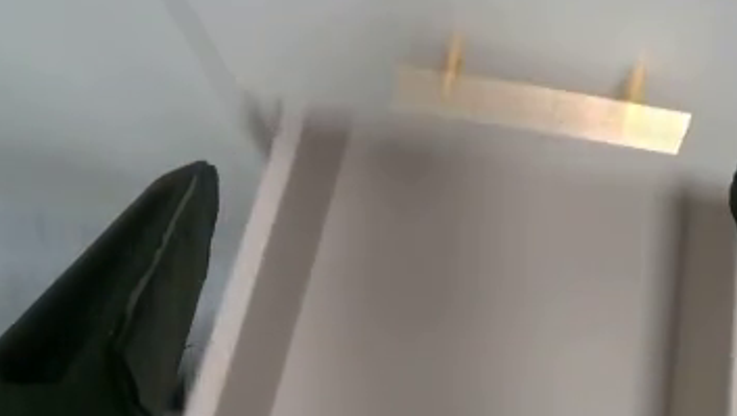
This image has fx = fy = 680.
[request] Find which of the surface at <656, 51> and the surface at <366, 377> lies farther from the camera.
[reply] the surface at <366, 377>
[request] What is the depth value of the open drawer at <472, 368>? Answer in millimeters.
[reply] about 563 millimeters
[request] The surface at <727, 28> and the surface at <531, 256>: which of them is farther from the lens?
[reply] the surface at <531, 256>
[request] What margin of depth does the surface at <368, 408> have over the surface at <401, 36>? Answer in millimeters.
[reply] about 255 millimeters
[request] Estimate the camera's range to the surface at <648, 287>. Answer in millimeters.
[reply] about 533 millimeters
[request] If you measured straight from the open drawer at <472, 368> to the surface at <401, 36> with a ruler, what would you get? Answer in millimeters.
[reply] about 335 millimeters
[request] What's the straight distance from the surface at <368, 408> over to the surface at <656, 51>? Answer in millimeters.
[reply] about 391 millimeters
